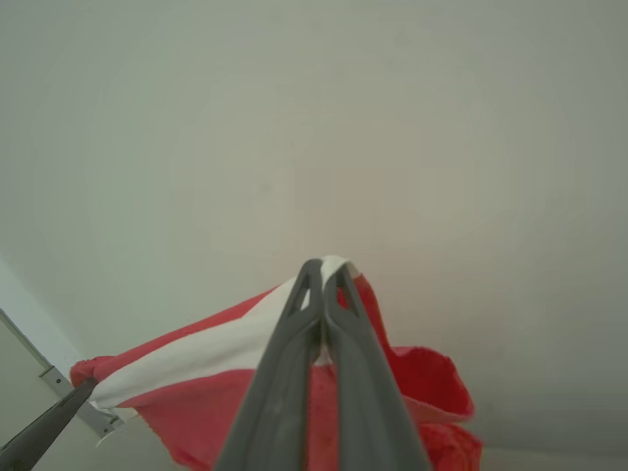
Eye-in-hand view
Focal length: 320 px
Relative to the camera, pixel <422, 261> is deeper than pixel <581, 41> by 10.6 cm.
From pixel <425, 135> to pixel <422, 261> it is 10.7 cm.
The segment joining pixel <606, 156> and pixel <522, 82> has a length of 7.1 cm.
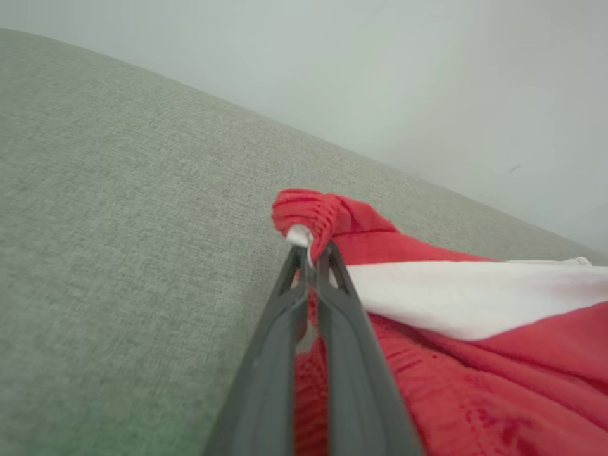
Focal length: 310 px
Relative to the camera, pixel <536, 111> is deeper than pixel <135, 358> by 25.5 cm.
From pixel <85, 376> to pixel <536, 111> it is 45.3 cm.
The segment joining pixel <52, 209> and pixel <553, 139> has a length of 48.1 cm.
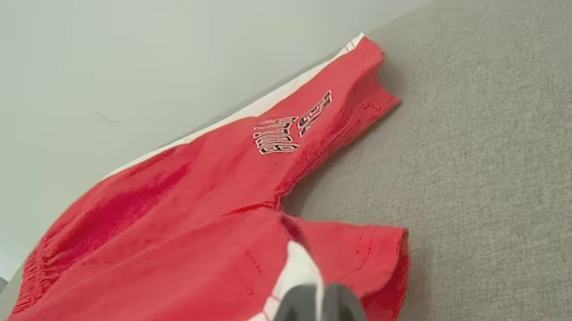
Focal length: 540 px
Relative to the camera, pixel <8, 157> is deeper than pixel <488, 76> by 69.0 cm.
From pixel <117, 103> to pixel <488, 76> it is 61.8 cm.
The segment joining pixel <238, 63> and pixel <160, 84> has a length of 12.4 cm.
